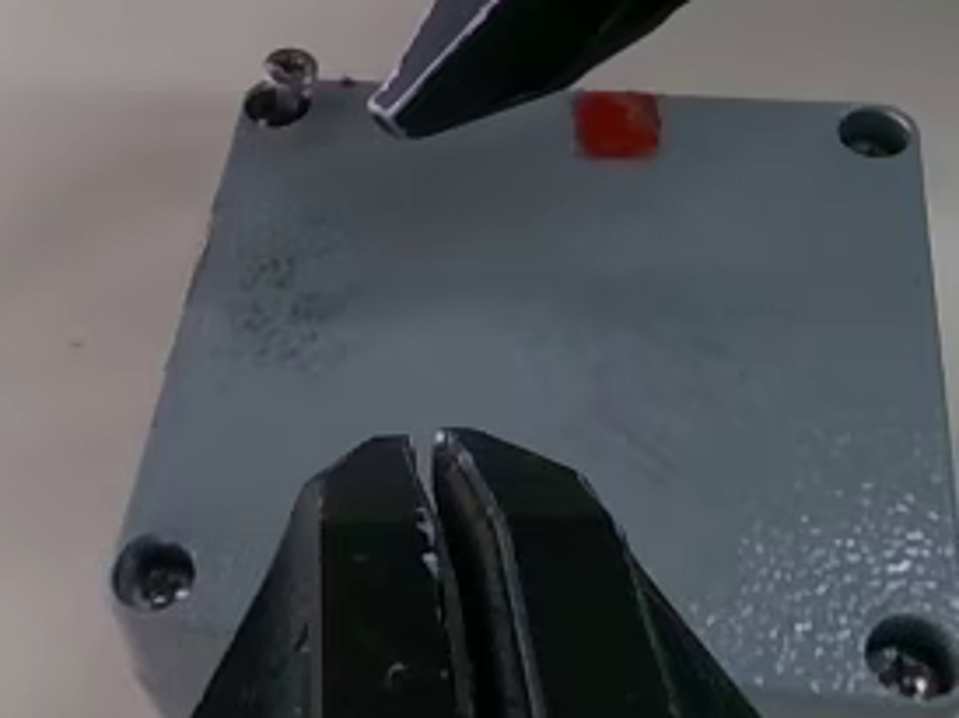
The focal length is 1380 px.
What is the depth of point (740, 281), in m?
0.143
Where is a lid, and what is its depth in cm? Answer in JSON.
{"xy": [575, 351], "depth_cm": 14.0}
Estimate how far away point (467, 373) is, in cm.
14.0
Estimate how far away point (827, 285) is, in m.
0.142
